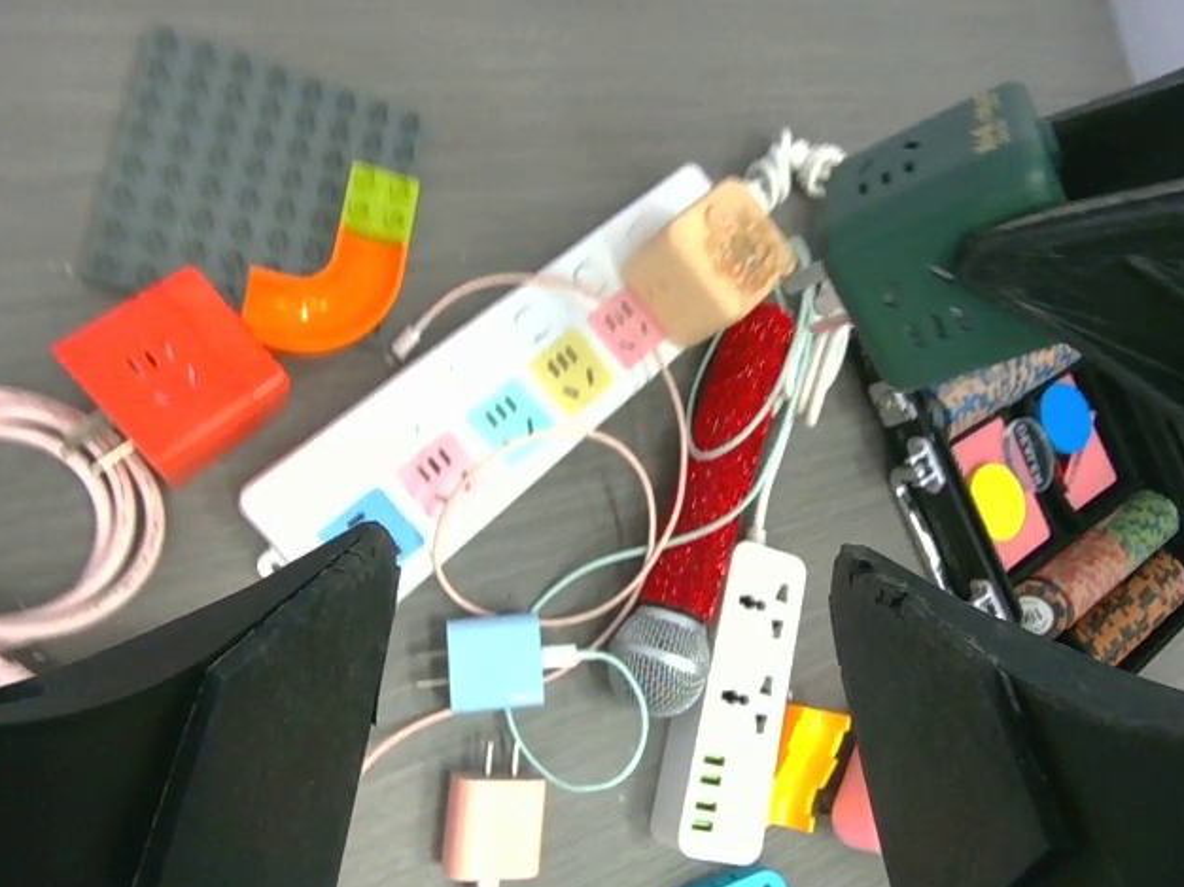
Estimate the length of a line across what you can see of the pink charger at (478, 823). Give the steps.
Real size ≈ 4.4 cm
Endpoints: (444, 820), (542, 829)
Size in pixels = sqrt((542 - 444)^2 + (829 - 820)^2) = 98 px
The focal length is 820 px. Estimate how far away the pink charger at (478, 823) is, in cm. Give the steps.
Depth = focal length * real size / size in pixels = 820 * 4.4 / 98 = 36.8 cm
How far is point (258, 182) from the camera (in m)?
0.380
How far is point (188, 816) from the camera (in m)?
0.074
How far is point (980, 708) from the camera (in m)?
0.084
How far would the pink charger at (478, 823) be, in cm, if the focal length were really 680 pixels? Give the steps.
Depth = focal length * real size / size in pixels = 680 * 4.4 / 98 = 30.5 cm
